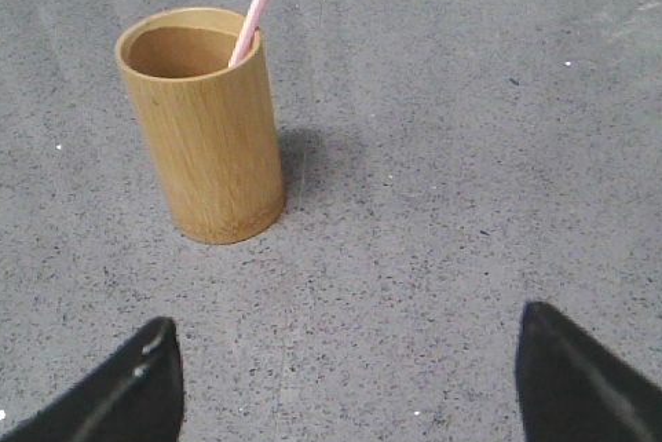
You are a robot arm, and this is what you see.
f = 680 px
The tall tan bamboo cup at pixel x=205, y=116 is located 26.9 cm from the end effector's fingertips.
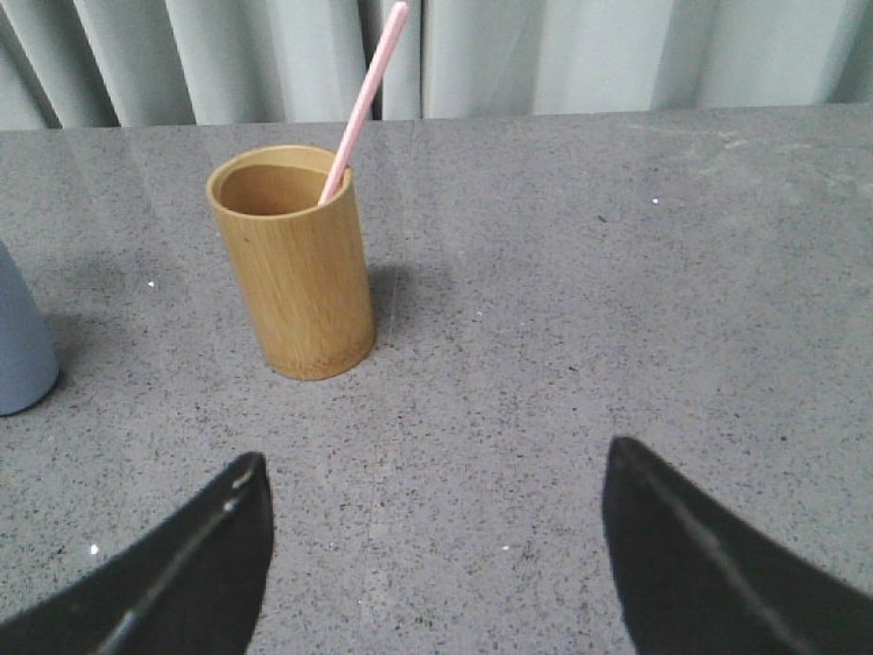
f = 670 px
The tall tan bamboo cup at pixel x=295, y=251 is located 26.9 cm from the end effector's fingertips.
